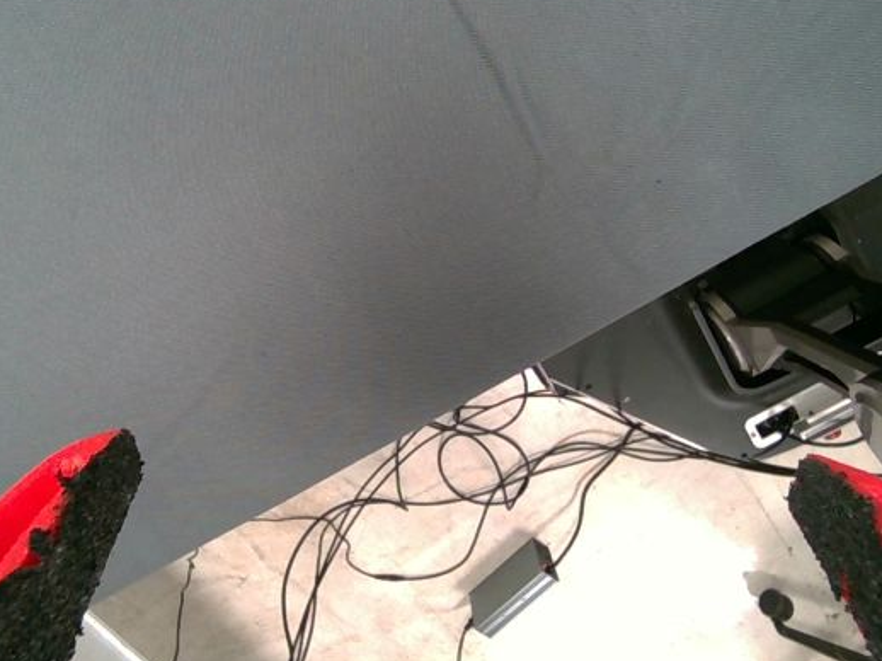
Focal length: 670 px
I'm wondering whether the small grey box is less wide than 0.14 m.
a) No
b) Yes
b) Yes

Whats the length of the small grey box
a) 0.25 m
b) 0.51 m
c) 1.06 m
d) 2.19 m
a) 0.25 m

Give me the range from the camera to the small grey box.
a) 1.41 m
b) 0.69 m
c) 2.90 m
a) 1.41 m

